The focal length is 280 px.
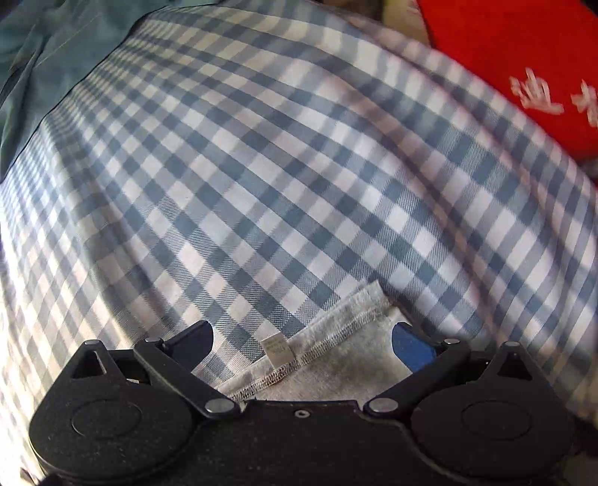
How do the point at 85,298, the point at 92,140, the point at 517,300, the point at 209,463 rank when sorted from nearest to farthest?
the point at 209,463 → the point at 517,300 → the point at 85,298 → the point at 92,140

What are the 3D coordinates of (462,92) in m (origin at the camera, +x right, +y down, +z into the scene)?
(0.148, -0.153, 0.194)

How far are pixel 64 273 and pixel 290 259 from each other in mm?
247

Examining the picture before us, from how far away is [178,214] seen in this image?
21.5 cm

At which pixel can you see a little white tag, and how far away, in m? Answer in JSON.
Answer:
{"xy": [278, 349], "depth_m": 0.178}

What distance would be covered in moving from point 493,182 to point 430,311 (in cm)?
11.6

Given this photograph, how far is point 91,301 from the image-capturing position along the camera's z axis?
0.676 feet

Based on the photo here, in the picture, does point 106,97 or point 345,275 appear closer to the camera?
point 345,275

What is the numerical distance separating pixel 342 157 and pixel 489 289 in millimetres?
152

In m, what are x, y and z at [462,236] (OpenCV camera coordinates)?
(0.118, -0.016, 0.183)

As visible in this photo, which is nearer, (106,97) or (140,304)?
(140,304)

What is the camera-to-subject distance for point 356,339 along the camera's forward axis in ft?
0.568

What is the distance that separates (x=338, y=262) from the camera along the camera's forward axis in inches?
7.60

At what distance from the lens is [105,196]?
0.227m

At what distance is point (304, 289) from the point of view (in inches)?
7.56

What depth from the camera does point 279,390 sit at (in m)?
0.168

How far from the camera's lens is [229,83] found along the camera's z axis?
240 millimetres

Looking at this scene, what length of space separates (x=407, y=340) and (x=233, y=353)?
0.122 metres
